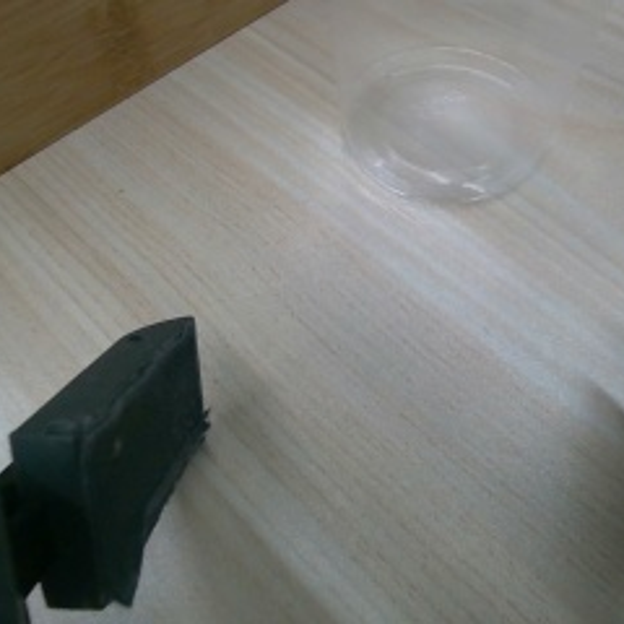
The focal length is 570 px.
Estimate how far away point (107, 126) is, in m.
0.14
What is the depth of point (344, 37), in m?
0.16
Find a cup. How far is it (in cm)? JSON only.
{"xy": [451, 123], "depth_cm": 14.0}
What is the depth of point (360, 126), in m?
0.14
